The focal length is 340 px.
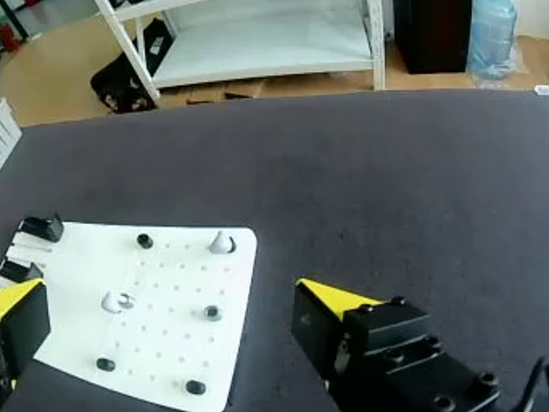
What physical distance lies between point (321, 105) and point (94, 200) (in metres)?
0.286

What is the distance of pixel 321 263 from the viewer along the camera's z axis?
0.905ft

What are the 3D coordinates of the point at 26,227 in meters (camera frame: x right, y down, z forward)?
(-0.273, 0.032, 0.309)

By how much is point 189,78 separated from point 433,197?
1.495 metres

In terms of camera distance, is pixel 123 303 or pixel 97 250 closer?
pixel 123 303

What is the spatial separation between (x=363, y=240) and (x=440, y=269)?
2.86 inches

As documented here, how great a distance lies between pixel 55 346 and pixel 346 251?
27.4 cm

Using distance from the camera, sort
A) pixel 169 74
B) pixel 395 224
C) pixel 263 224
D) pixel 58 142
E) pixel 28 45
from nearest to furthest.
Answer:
1. pixel 395 224
2. pixel 263 224
3. pixel 58 142
4. pixel 169 74
5. pixel 28 45

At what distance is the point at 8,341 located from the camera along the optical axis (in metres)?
0.065

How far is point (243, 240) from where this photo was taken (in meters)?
0.292

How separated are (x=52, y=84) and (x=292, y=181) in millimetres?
2706

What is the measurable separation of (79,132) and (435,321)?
19.92 inches

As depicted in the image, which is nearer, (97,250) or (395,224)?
(395,224)

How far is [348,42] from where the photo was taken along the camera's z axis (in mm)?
1445

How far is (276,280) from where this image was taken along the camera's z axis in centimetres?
27.3

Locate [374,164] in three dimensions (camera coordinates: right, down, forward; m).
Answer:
(0.098, -0.037, 0.319)

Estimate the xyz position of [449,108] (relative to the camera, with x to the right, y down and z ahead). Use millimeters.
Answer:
(206, -99, 340)

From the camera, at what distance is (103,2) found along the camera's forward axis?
114.4 centimetres

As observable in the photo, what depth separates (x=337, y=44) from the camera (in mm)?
1456

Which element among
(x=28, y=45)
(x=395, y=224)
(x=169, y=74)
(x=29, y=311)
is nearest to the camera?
(x=29, y=311)

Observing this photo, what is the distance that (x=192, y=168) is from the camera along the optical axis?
35.7 centimetres

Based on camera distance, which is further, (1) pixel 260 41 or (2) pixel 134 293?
(1) pixel 260 41

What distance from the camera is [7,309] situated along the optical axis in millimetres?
68
